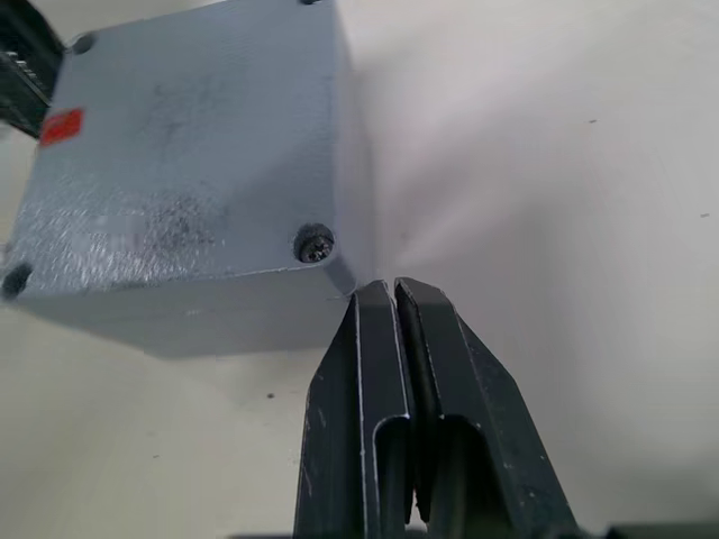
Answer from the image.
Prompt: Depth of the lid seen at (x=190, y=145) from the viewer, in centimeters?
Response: approx. 9.5 centimeters

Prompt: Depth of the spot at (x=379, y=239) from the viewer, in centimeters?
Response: approx. 13.9 centimeters

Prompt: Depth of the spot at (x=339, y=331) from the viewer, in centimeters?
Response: approx. 8.4 centimeters

